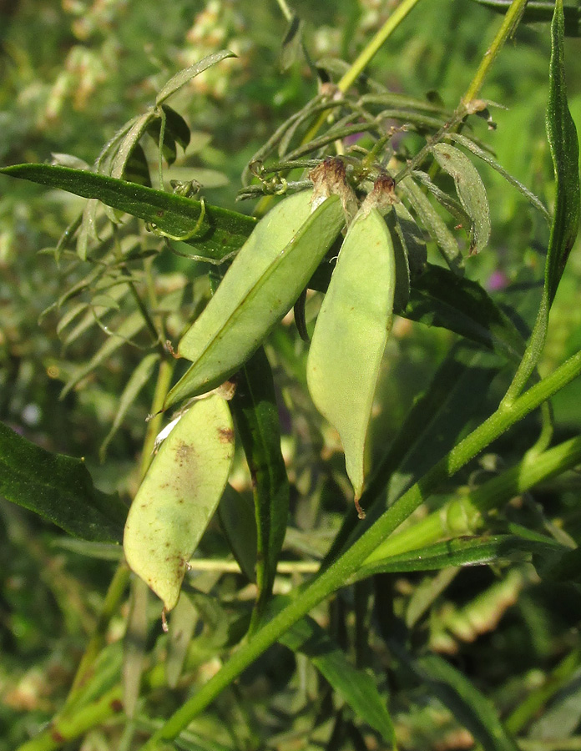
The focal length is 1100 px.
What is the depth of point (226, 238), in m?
0.105
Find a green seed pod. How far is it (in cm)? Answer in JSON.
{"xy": [354, 335], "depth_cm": 9.6}
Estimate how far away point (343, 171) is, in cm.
9.9
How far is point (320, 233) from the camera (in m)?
0.097
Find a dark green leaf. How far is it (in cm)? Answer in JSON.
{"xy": [264, 465], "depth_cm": 11.6}
